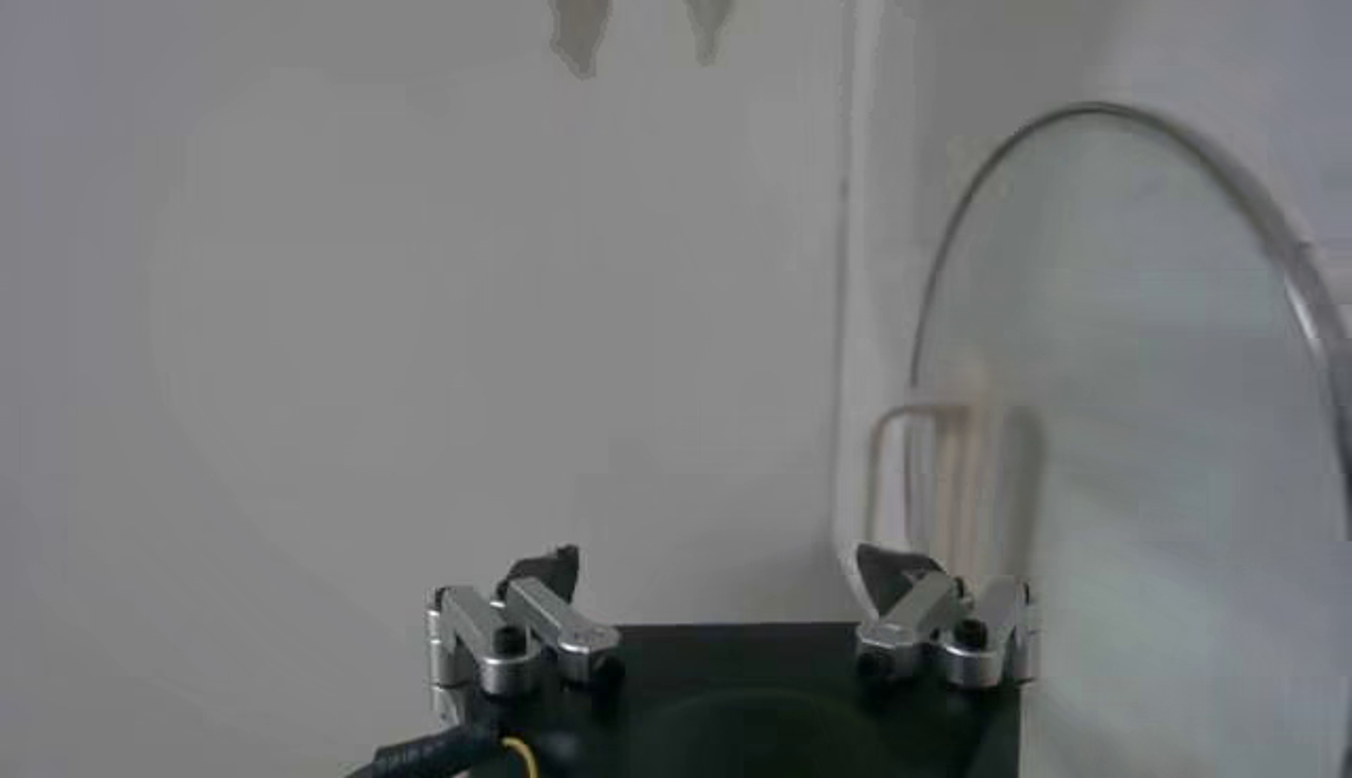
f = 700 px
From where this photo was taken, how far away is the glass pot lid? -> about 20.8 cm
